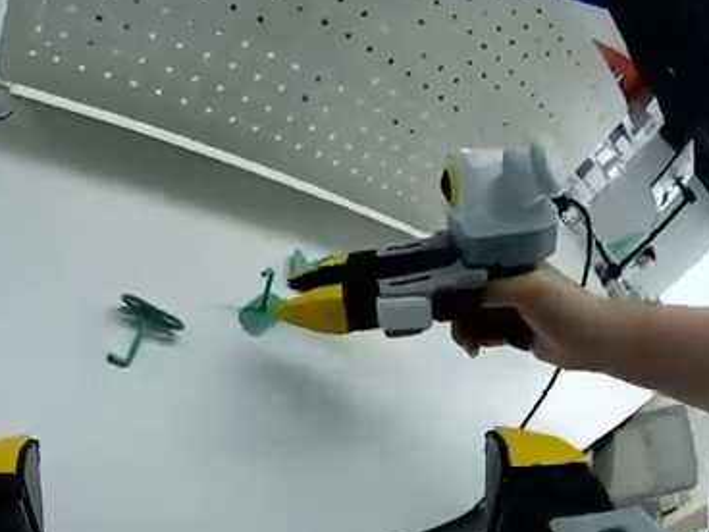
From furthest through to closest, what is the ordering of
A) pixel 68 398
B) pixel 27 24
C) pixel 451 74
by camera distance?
pixel 451 74 > pixel 27 24 > pixel 68 398

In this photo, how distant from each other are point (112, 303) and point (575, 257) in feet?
5.65

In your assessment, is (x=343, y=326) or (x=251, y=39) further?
(x=251, y=39)

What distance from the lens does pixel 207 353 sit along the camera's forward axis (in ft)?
0.85

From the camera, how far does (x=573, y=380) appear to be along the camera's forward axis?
27.70 inches

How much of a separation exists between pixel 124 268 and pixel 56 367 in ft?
0.30

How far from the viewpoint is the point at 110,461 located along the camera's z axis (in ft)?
0.57

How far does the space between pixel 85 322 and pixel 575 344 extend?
31.2 centimetres

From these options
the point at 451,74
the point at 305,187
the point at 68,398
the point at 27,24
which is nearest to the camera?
the point at 68,398

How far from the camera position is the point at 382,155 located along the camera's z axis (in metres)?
0.45

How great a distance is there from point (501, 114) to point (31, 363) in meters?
0.51

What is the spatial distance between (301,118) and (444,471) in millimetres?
365

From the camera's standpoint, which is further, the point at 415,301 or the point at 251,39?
the point at 251,39

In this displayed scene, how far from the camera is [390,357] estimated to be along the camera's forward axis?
38.4 cm

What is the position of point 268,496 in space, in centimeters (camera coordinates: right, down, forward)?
(-4.6, 14.6, 22.5)

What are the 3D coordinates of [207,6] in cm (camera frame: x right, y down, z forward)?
(-11.0, -21.5, 27.1)

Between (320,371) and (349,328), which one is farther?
(320,371)

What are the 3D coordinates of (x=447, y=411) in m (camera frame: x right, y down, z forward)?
(0.101, 0.146, 0.392)

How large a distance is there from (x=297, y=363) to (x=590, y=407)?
0.70 m

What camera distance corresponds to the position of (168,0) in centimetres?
25.5

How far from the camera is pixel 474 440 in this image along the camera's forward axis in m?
0.40

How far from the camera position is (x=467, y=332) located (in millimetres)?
279

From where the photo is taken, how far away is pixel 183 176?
348 mm
